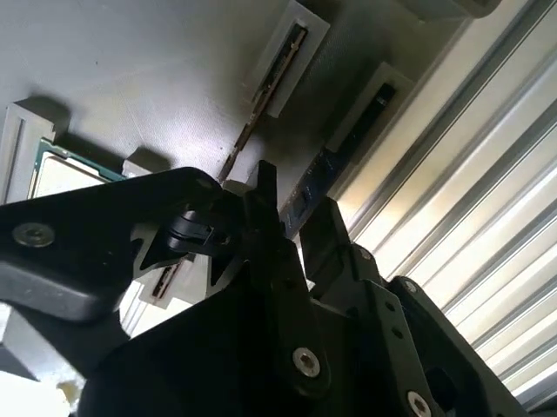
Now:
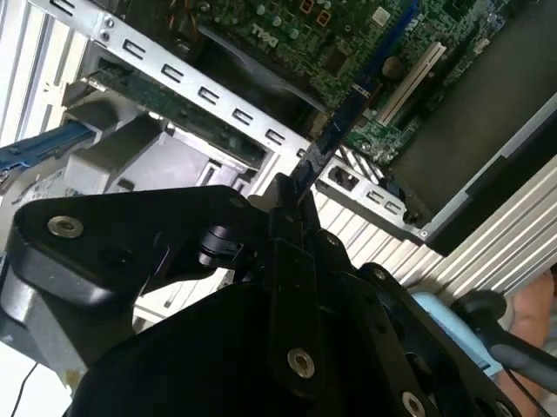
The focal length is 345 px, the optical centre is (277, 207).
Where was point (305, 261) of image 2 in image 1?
on the gripper
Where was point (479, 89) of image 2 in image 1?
out of view
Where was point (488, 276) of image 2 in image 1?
out of view
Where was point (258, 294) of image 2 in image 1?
on the gripper
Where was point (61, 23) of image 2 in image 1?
out of view
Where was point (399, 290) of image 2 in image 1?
on the gripper
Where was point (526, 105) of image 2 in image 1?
out of view
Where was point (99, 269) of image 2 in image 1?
on the gripper
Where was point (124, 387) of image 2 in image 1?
on the gripper
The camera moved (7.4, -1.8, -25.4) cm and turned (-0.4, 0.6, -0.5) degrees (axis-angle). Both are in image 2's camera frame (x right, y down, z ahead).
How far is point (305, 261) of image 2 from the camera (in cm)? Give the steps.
Same point in image 1: it moves with the camera, so can't triangulate
Depth by eye ≈ 9.2 cm
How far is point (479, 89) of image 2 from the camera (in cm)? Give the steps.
Same point in image 1: out of view, so can't triangulate
Depth by eye ≈ 30.4 cm
